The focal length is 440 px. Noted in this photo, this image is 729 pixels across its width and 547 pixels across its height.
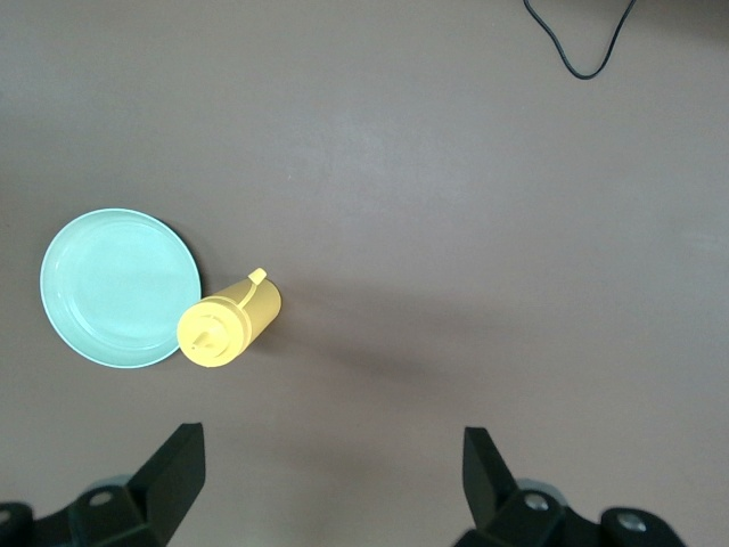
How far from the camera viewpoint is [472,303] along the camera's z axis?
21.92 inches

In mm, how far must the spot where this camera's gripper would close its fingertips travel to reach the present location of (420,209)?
411

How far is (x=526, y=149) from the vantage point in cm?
53.1

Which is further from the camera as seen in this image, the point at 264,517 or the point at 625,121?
the point at 264,517

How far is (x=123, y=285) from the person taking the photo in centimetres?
55.4

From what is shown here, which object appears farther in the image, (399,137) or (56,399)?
(56,399)

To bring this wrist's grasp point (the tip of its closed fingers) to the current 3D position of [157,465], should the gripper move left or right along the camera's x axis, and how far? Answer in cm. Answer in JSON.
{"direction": "left", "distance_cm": 4.7}

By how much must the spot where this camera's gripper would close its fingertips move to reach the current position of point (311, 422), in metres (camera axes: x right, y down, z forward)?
(-0.063, 0.134, 0.418)

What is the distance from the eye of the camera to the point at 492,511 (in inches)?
4.48

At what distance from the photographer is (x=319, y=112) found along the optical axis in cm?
52.9

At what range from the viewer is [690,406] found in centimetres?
57.2

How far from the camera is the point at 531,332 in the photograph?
56.1 cm

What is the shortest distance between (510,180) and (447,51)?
0.170 meters

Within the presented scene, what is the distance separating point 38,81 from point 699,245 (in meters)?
0.836

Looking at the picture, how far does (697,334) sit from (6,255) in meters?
0.890

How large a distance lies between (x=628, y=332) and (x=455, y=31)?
430 mm

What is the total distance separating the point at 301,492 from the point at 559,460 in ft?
1.150

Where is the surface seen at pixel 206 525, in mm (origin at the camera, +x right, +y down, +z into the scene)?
(-222, 347, 604)

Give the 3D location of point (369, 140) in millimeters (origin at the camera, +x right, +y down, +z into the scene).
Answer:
(3, -163, 532)

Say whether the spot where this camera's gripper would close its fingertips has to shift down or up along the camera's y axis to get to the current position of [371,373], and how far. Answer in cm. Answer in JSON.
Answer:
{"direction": "down", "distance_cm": 6.7}

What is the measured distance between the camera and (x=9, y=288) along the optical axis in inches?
22.15

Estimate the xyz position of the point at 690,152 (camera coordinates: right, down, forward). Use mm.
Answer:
(392, -149, 529)

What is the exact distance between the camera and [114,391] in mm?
580

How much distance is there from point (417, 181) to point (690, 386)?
445 mm

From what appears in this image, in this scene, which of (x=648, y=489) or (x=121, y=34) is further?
(x=648, y=489)
